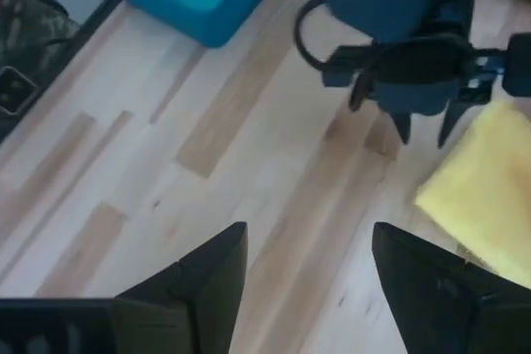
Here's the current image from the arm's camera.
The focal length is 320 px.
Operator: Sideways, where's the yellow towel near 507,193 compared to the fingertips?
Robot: right 0.232 m
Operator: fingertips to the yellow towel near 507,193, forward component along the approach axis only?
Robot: 0.216 m
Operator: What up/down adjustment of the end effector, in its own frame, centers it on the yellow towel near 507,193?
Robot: down 0.076 m
